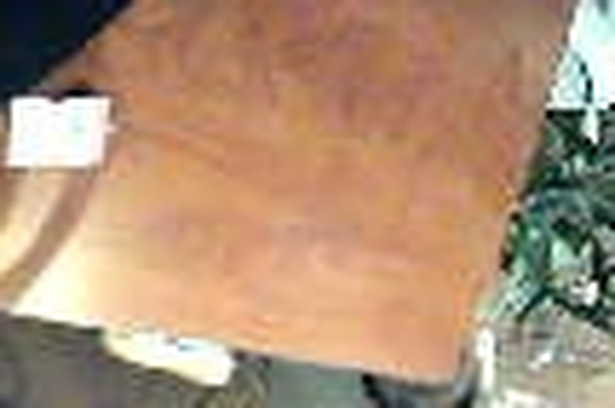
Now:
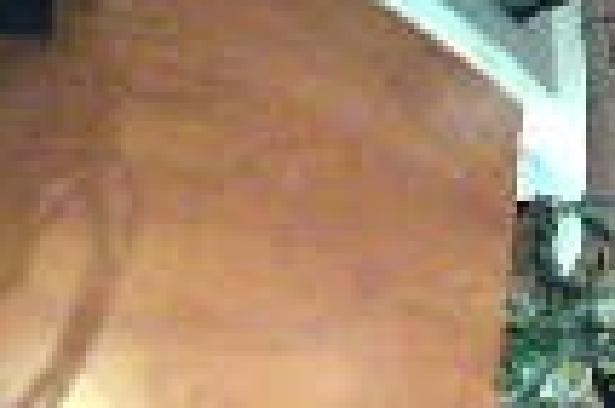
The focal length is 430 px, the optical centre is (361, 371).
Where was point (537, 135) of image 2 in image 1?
[583, 36]
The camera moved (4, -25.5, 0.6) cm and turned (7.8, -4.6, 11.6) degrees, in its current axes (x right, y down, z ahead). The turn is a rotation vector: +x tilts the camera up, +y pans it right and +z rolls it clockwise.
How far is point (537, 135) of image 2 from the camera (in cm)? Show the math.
In image 1: (583, 36)
Lens distortion: too large to triangulate
Depth by eye: about 85.7 cm
